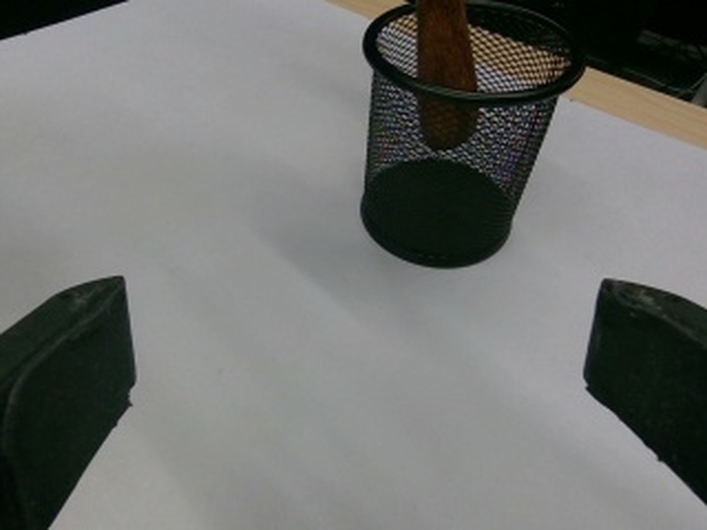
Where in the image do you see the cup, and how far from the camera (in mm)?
(460, 144), 198 mm

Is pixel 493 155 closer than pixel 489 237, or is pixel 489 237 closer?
pixel 493 155

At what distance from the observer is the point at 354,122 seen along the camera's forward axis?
1.096ft

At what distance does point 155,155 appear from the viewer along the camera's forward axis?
0.994ft

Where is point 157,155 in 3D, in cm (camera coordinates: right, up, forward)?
(-12.7, 7.1, 30.3)

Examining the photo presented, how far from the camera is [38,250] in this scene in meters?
0.25

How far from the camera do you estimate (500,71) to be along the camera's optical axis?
0.24 metres

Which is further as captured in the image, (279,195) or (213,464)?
(279,195)

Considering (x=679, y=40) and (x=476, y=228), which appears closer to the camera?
(x=476, y=228)

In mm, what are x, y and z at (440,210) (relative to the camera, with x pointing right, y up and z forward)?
(40, 25, 228)

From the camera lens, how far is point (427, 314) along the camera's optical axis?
231mm

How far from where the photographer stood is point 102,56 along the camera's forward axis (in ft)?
1.27

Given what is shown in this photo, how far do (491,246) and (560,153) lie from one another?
0.357ft

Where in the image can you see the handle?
[445, 67]

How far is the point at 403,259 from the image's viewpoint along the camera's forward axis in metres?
0.25

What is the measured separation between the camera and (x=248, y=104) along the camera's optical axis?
13.55 inches

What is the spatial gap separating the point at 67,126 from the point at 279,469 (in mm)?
283

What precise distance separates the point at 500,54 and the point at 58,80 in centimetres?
33.0

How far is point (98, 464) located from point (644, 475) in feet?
0.68
